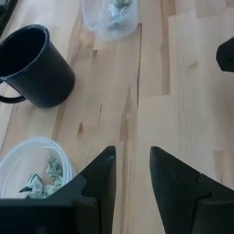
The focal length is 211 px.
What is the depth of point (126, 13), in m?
0.389
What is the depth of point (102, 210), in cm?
6.4
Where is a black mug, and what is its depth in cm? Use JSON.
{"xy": [31, 65], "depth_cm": 26.9}
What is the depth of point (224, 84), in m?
0.262
